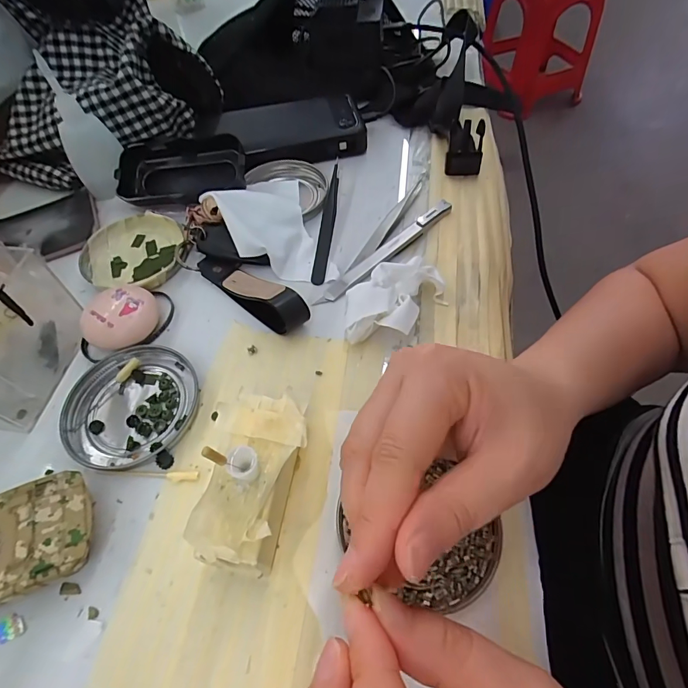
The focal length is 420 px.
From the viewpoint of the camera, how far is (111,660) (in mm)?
197

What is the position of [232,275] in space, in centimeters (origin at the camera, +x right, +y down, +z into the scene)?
(-8.3, -5.1, 30.9)

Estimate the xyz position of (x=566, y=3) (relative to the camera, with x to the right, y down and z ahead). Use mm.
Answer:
(830, -1267, 1506)

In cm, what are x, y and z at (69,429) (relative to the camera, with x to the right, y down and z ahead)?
(-16.6, 5.2, 25.7)

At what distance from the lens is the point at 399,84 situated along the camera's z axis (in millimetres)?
410

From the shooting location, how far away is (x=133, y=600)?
8.22 inches

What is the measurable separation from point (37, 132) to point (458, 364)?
41.5 centimetres

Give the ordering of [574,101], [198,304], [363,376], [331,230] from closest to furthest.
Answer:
[363,376] → [198,304] → [331,230] → [574,101]

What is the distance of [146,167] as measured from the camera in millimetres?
365

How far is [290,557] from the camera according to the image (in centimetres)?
21.5

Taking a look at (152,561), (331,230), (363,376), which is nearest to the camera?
(152,561)

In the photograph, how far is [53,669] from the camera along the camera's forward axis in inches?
7.75

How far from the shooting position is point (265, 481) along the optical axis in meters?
0.203

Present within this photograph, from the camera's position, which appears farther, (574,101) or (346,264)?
(574,101)

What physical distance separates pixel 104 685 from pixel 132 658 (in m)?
0.014

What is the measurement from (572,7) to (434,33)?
5.406 feet

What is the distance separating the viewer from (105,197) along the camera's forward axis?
1.211 feet

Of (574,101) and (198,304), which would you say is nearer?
(198,304)

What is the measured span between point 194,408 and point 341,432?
0.092 metres

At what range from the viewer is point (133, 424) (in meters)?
0.253

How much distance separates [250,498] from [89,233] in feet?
0.892

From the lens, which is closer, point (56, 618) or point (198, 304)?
point (56, 618)

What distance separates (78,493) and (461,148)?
0.359 m
